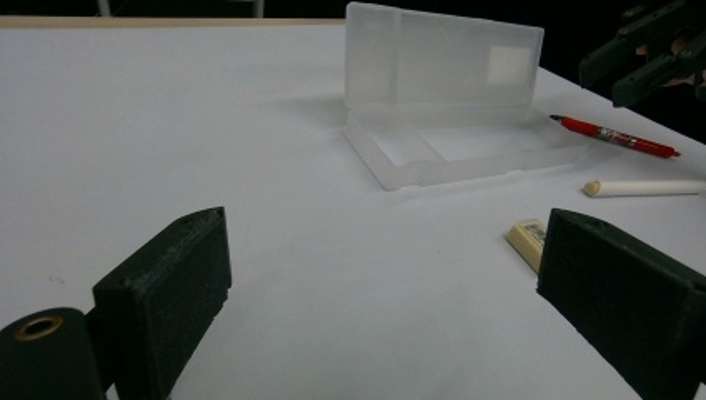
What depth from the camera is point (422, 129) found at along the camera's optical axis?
0.315 metres

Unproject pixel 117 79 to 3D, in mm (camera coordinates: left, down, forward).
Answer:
(181, -93, 276)

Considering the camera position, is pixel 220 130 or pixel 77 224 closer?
pixel 77 224

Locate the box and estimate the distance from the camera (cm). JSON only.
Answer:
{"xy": [450, 107], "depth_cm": 31.8}

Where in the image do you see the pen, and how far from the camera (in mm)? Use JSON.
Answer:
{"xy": [615, 139], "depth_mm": 383}

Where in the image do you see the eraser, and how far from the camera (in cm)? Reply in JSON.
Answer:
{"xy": [527, 242], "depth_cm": 21.2}

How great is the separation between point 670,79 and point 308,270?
0.300 meters

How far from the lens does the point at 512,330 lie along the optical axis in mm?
176

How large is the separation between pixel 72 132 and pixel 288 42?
0.831ft

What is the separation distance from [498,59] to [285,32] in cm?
24.9

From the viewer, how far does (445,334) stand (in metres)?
0.167

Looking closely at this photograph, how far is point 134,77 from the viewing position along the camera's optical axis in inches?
11.10

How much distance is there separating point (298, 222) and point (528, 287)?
5.23 inches

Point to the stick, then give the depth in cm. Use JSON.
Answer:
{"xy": [640, 189], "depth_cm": 30.2}

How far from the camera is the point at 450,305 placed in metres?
0.180

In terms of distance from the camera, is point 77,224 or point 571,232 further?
point 77,224

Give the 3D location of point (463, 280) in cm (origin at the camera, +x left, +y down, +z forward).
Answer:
(-5.9, 4.3, 19.4)

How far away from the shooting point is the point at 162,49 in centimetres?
33.1

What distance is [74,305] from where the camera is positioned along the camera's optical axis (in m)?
0.142

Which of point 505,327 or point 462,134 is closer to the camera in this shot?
point 505,327

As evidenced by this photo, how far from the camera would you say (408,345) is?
0.159 meters
